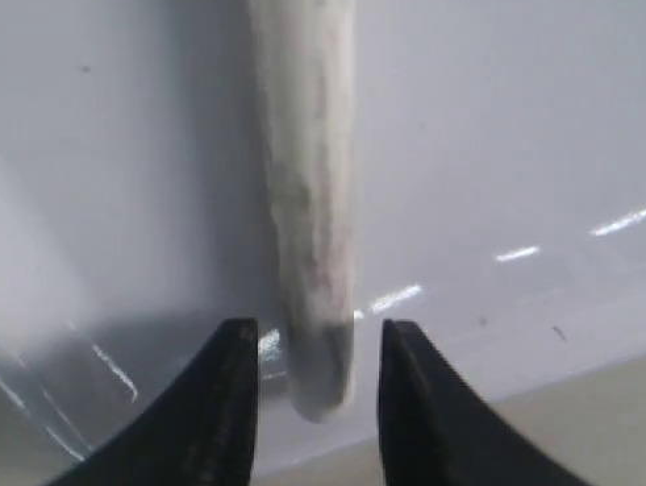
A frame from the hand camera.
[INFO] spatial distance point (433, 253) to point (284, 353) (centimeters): 4.0
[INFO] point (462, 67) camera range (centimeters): 11.0
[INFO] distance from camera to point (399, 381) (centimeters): 10.2
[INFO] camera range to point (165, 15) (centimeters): 9.4
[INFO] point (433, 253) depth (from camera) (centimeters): 13.9
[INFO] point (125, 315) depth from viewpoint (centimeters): 13.1
